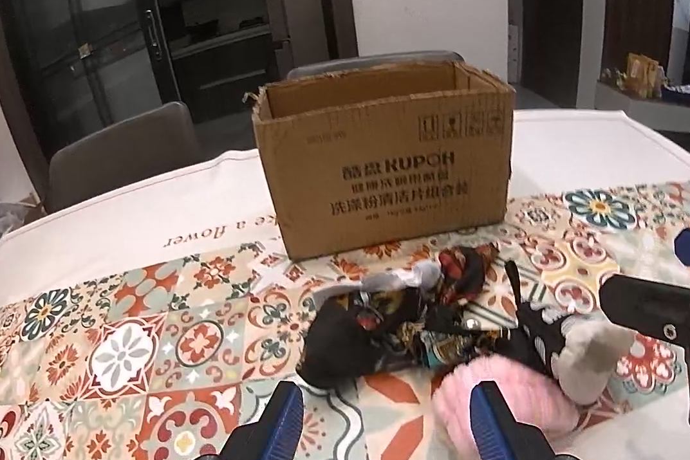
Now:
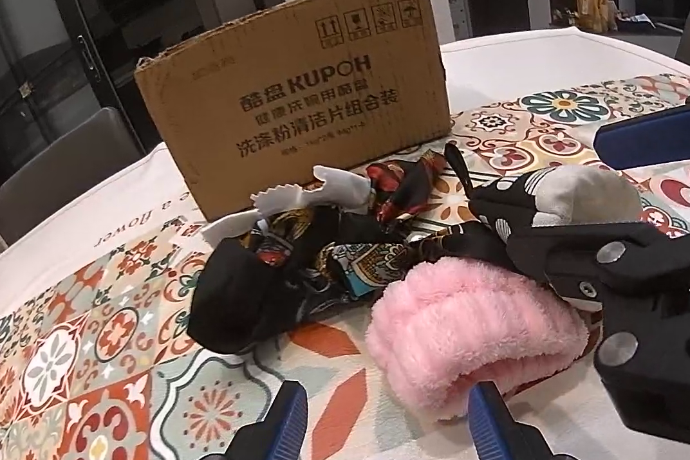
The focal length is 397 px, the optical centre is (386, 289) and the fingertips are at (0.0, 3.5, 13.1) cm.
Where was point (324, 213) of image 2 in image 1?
[410, 296]
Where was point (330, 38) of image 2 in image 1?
[427, 133]
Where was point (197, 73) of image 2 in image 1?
[312, 138]
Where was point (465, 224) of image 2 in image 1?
[512, 329]
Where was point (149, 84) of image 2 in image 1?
[266, 138]
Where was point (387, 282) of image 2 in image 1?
[455, 363]
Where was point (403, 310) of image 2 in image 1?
[465, 386]
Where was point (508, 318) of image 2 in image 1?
[531, 404]
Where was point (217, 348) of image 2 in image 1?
[310, 382]
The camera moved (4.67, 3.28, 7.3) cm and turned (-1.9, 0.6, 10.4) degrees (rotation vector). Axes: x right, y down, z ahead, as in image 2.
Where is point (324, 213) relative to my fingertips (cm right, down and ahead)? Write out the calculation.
In image 1: (410, 296)
Lens distortion: small
With the camera's turn undone = (410, 296) rotated by (1.9, -0.6, -10.4) degrees = (406, 279)
Disparity in x = 406 - 324 = 82 px
Pixels from centre = 406 - 386 = 20 px
Depth = (focal length · move right - pixels from centre · move ahead) / disparity = (397 · 4.67 - 20 · 7.3) / 82 = (1853.99 - 146) / 82 = 1707.99 / 82 = 20.8 cm
Right of the camera = (x - centre x) · depth / focal length = (324 - 386) · 20.8 / 397 = -3.2 cm
Down from the camera = (y - centre y) · depth / focal length = (213 - 289) · 20.8 / 397 = -4.0 cm
From the fingertips = (right, down, depth) - fingertips = (-3.2, -4.0, 20.8) - (0.0, 3.5, 13.1) = (-3.2, -7.5, 7.7) cm
Is that point where the fingertips would close? no
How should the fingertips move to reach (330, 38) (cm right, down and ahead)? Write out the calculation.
In image 1: (427, 133)
Lens distortion: too large to triangulate
Estimated depth ≈ 24.1 cm
Right of the camera ≈ -4.0 cm
Down from the camera ≈ -18.0 cm
From the fingertips = (right, down, depth) - fingertips = (-4.0, -18.0, 24.1) - (0.0, 3.5, 13.1) = (-4.0, -21.5, 11.0) cm
Is that point where the fingertips would close? no
